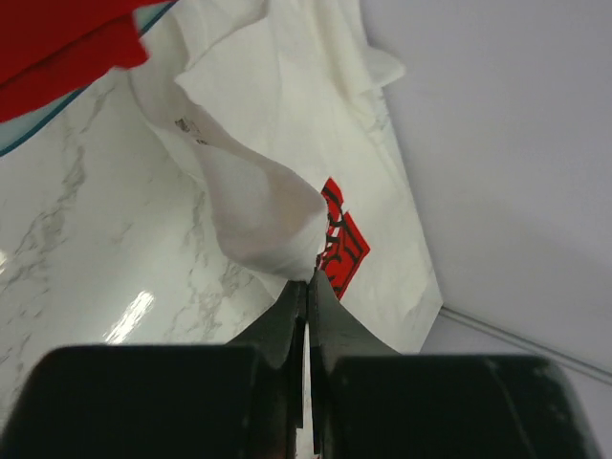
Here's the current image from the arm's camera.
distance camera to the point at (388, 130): 507 millimeters
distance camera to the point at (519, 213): 530 millimeters
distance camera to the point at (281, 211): 162 millimeters
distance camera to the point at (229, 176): 153 millimeters
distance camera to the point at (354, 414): 31 millimeters
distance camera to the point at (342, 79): 396 millimeters
